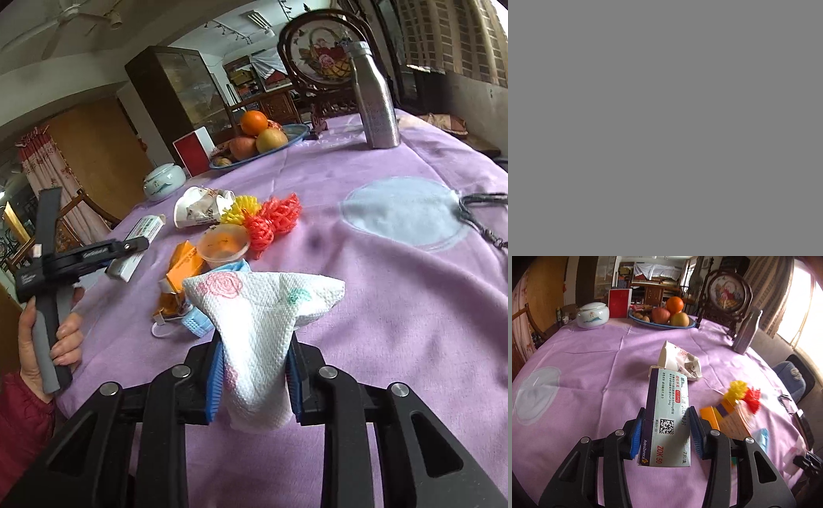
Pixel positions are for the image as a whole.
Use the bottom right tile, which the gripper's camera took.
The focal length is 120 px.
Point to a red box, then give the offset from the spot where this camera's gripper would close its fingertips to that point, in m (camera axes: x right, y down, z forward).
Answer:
(619,302), offset (-0.215, -0.384, 0.288)

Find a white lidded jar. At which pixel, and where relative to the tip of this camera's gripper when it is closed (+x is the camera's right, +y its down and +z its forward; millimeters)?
[592, 315], offset (-274, -273, 192)

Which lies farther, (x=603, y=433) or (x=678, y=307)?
(x=678, y=307)

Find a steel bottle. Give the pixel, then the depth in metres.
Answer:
[747, 333], 0.367 metres

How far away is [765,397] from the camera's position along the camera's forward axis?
0.822 feet

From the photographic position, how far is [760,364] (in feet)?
1.30

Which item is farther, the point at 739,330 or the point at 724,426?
the point at 739,330

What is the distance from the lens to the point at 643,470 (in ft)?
0.38

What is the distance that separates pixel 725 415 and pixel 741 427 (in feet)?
0.12

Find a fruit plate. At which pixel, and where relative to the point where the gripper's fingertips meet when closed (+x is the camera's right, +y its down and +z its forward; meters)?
[654,325], offset (-0.047, -0.235, 0.263)

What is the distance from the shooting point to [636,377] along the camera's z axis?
0.22 metres

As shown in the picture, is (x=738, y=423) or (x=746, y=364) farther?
(x=746, y=364)

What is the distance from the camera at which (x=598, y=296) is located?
1598 millimetres

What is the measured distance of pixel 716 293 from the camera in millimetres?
414

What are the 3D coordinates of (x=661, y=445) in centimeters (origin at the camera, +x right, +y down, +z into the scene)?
(-0.5, 5.5, 9.0)

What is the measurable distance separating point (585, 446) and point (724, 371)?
32.2 cm

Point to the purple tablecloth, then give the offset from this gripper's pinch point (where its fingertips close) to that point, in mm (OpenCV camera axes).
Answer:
[589,372], offset (-156, -51, 72)

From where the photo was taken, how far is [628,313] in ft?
1.53

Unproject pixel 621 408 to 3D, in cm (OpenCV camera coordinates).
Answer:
(-7.0, 4.2, 16.6)

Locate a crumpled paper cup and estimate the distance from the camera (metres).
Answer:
(679, 360), 0.225 metres

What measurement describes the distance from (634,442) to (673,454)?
0.04 meters

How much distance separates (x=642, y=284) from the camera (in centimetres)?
81.7

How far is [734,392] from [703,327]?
49.0 centimetres
